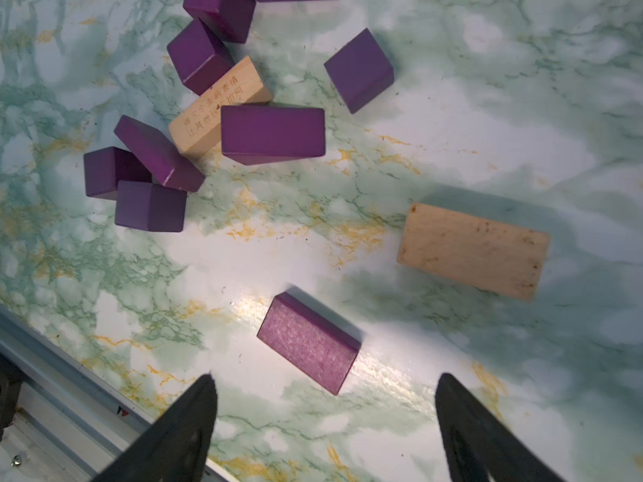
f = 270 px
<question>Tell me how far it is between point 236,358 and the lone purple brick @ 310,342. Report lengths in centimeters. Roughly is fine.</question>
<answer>~6 cm</answer>
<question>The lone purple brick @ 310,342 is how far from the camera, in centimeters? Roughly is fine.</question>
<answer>~16 cm</answer>
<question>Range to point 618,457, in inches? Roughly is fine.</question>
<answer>~5 in</answer>
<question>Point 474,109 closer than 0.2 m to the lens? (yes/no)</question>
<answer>Yes</answer>
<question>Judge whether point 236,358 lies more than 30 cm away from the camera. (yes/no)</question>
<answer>No</answer>
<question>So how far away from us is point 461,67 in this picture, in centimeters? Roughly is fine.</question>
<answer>~15 cm</answer>
